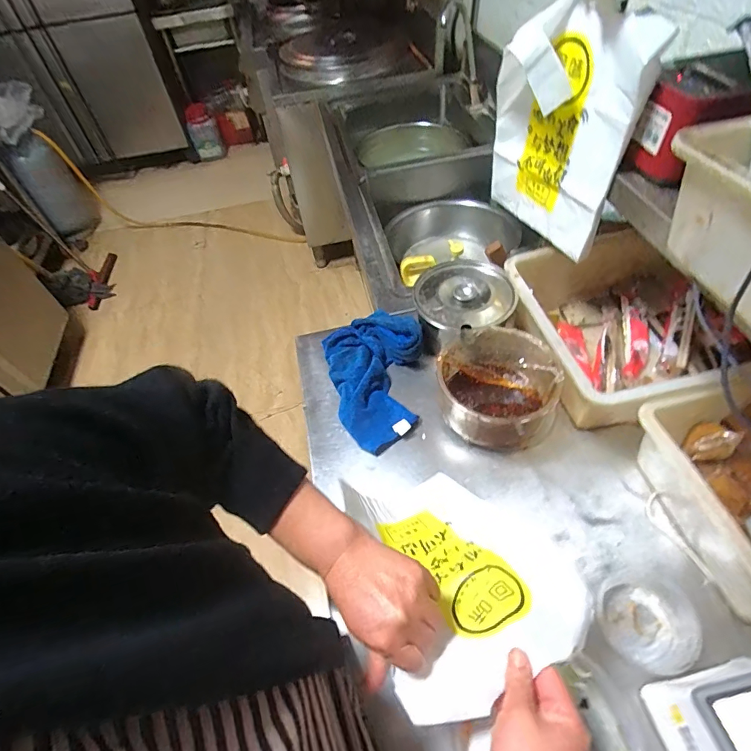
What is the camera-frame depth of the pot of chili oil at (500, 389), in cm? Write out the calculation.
Opposite edges: (437, 380), (563, 380)
Actual span parallel to the image plane ≈ 19.5 cm
Span in the image = 563 − 437 = 126 px
Focal length ≈ 440 px
Distance = focal length × actual span ÷ span in the image = 440 × 19.5 ÷ 126 = 68.1 cm
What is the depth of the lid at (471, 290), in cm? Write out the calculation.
Opposite edges: (412, 294), (516, 294)
Actual span parallel to the image plane ≈ 18.0 cm
Span in the image = 516 − 412 = 104 px
Distance = focal length × actual span ÷ span in the image = 440 × 18.0 ÷ 104 = 76.2 cm
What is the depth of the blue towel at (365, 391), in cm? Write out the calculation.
Opposite edges: (377, 309), (377, 456)
Actual span parallel to the image plane ≈ 24.9 cm
Span in the image = 456 − 309 = 147 px
Distance = focal length × actual span ÷ span in the image = 440 × 24.9 ÷ 147 = 74.5 cm
